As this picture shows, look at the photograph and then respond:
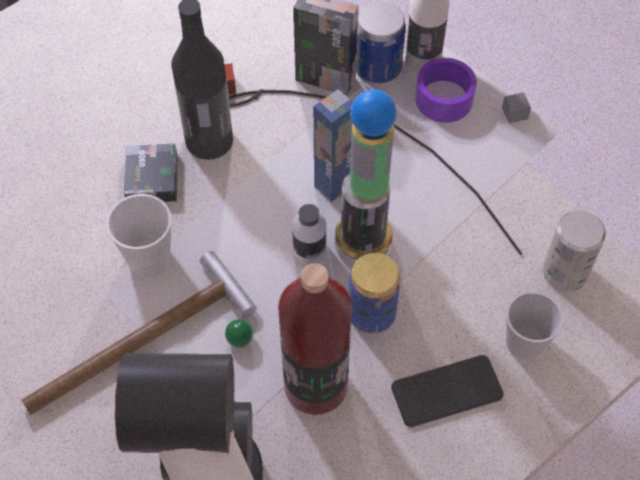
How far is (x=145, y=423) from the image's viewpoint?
1.009 metres

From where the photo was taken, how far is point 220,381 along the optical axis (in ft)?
3.329

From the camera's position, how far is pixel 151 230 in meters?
1.596

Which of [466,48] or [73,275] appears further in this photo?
[466,48]

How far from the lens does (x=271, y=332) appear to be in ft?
5.056

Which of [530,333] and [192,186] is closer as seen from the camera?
[530,333]

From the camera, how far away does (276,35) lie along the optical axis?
1.824 metres

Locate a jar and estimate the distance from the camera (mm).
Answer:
(380,42), 1685 mm

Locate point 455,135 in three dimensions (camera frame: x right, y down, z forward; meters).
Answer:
(0.213, -0.164, 1.717)

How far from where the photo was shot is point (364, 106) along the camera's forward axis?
4.313 feet

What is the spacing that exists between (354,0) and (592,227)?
149.3 cm

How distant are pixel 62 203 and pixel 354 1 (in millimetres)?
1382

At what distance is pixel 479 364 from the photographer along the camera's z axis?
59.34 inches

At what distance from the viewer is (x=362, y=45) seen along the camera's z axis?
67.04 inches

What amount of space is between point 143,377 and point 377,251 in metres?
0.614

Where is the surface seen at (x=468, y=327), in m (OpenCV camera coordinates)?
(0.210, 0.124, 1.546)

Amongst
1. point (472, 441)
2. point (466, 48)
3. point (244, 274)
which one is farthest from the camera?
point (466, 48)

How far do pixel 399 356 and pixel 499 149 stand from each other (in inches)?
15.41
